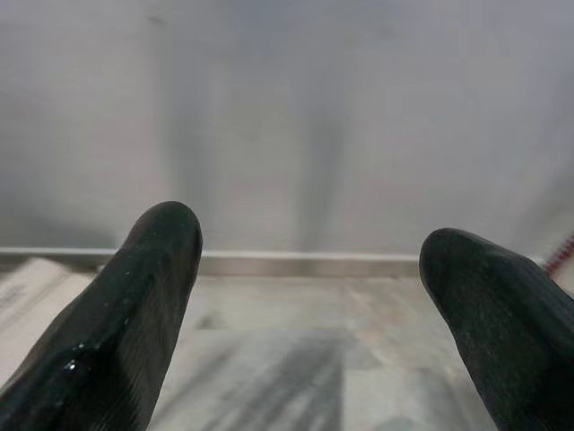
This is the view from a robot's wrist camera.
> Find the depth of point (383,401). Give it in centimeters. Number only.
85.4
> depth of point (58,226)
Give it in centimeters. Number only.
88.4
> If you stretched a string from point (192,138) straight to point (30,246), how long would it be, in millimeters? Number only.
517
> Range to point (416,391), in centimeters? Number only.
88.1
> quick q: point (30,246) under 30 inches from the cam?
nope
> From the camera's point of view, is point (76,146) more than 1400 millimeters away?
nope
